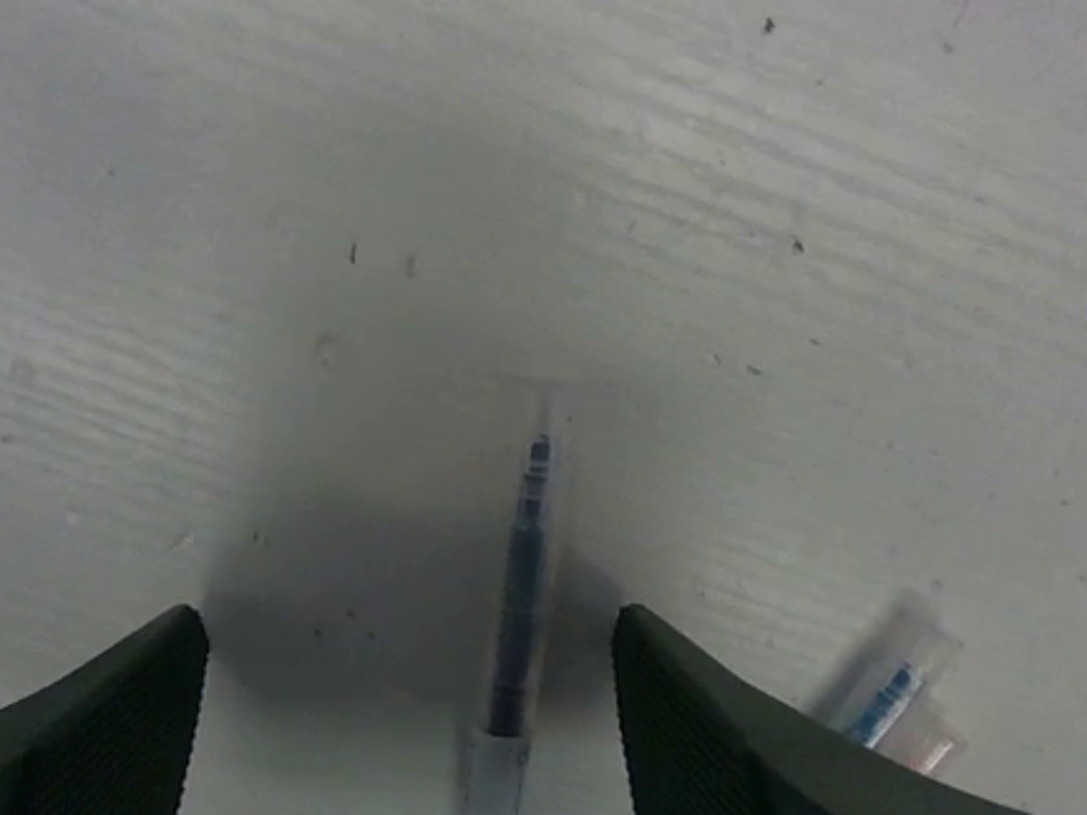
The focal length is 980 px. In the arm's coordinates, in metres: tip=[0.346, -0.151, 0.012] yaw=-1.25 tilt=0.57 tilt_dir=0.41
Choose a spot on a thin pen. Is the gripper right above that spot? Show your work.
Thin pen: at (501, 783)
Going straight down, the gripper lands at: (401, 657)
Error right in the picture ≈ 0.016 m
Error up in the picture ≈ -0.021 m
Picture right, in the arm's axes = (cos(yaw), sin(yaw)) = (cos(-1.25), sin(-1.25)) = (0.315, -0.949)
Picture up, in the arm's axes = (-sin(yaw), cos(yaw)) = (0.949, 0.315)
Move = error right × picture right + error up × picture up = 0.016 × (0.315, -0.949) + (-0.021) × (0.949, 0.315) = (-0.015, -0.022) m
New position = tip + move = (0.346, -0.151) + (-0.015, -0.022) = (0.331, -0.173) m
Length of the move = √((-0.015)² + (-0.022)²) = 0.027 m
Lined up (within 0.02 m)? 0.027 ≥ 0.02, so no
